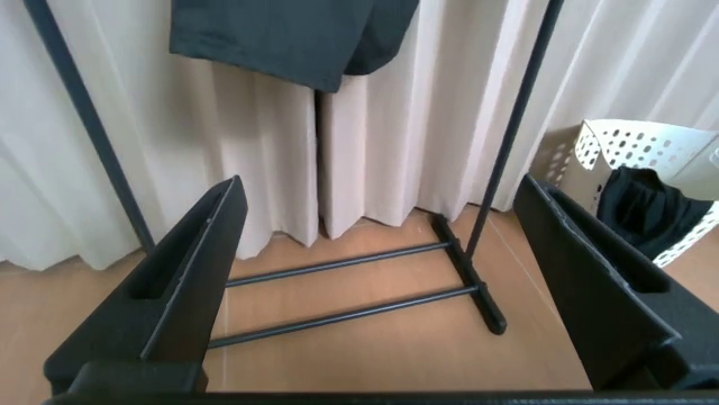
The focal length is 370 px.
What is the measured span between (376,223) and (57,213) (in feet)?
2.746

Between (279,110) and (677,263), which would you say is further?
(677,263)

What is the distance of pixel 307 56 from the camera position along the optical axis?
375 millimetres

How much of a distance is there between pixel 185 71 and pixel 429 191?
2.443ft

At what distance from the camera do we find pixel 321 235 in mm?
1133

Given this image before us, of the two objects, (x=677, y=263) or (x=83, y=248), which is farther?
(x=677, y=263)

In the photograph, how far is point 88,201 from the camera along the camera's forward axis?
87.0cm

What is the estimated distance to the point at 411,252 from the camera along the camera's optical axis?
42.97 inches

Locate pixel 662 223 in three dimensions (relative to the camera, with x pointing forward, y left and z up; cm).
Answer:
(82.4, -70.3, -4.5)

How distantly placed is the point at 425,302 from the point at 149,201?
0.744 metres

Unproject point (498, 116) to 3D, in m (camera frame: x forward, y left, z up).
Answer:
(1.031, -0.405, 0.245)

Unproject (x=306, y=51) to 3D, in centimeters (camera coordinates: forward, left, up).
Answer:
(37.0, 4.9, 15.4)

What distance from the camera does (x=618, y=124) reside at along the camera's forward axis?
110.0 centimetres

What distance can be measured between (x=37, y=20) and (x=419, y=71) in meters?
0.652

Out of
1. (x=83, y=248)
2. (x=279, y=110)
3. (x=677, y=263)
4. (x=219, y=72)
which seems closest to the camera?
(x=219, y=72)

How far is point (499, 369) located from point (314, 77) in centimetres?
78.6

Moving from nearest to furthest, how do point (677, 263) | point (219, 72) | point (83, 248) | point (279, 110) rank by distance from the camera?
point (219, 72), point (279, 110), point (83, 248), point (677, 263)

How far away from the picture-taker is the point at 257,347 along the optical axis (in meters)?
0.871

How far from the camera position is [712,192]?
98.9cm

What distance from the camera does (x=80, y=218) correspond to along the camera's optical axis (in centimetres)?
88.4

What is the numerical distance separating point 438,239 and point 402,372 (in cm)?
44.3

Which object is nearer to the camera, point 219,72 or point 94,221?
point 219,72

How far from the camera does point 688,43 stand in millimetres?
940
